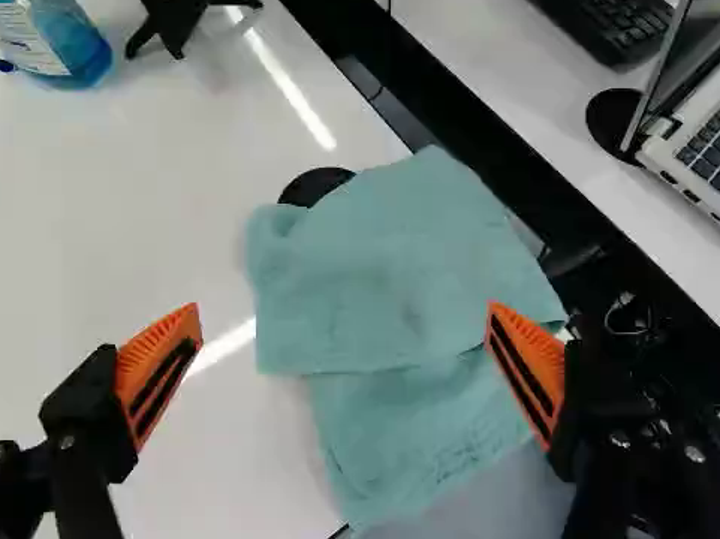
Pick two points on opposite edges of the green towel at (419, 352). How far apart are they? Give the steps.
True size: about 20.1 cm
Edge pixels: (328, 195), (484, 464)
Size in pixels = sqrt((484 - 328)^2 + (464 - 195)^2) = 311 px
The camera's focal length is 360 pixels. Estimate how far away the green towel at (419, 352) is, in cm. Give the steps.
Depth = focal length * true size / size in pixels = 360 * 20.1 / 311 = 23.3 cm
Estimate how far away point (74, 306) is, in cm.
26.9
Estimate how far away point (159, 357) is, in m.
0.141
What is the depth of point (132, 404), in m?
0.123
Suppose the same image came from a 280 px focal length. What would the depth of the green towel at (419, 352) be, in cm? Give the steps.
Depth = focal length * true size / size in pixels = 280 * 20.1 / 311 = 18.1 cm
